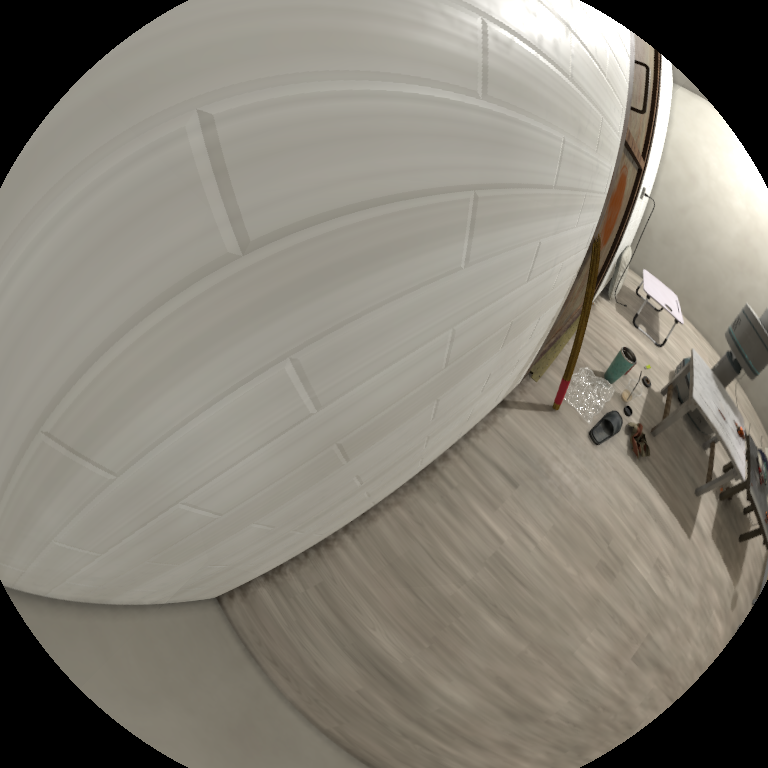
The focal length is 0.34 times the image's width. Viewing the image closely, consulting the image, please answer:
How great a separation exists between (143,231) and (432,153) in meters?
0.162

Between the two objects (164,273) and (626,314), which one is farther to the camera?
(626,314)

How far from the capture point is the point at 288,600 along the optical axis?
577 millimetres

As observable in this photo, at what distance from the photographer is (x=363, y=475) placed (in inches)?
17.77

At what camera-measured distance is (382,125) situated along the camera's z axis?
88 mm

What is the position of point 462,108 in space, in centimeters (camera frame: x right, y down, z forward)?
(5.1, -17.8, 9.4)

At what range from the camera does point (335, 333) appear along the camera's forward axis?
181mm

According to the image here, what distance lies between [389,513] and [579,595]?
76.8 cm

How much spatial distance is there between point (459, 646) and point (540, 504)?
0.544 m

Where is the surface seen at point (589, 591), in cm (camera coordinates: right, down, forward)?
(71.6, 72.3, 48.8)

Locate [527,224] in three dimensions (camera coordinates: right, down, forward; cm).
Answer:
(16.7, -18.6, 23.1)

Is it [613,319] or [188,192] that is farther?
[613,319]

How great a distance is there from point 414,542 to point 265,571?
0.480m

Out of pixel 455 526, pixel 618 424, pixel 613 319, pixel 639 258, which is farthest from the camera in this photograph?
pixel 639 258

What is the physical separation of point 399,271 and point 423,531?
76.1 cm

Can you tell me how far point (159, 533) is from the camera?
0.181 m

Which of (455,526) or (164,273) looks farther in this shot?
(455,526)

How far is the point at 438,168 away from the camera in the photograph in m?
0.126

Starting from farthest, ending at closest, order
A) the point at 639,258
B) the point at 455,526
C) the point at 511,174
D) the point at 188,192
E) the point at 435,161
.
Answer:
1. the point at 639,258
2. the point at 455,526
3. the point at 511,174
4. the point at 435,161
5. the point at 188,192

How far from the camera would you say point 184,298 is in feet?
0.312

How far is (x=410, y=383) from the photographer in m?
0.312

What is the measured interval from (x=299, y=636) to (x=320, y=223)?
3.212 feet

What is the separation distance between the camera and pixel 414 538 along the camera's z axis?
0.695 meters
